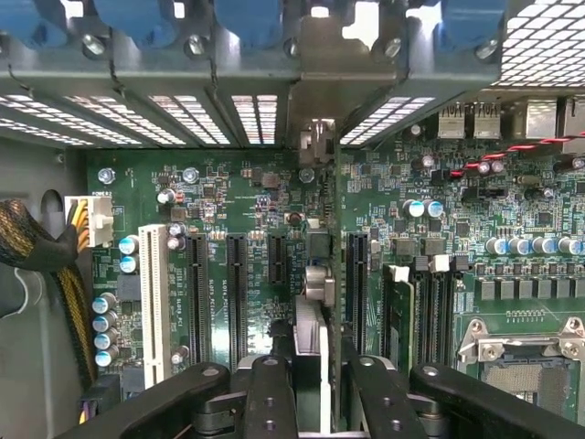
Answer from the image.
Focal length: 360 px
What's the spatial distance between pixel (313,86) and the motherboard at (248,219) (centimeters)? 10.9
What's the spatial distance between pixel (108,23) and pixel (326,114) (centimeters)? 6.3
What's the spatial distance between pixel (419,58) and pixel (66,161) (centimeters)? 16.6
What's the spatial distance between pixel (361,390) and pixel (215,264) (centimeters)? 11.2
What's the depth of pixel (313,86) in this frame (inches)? 3.3
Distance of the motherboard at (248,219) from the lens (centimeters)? 18.4
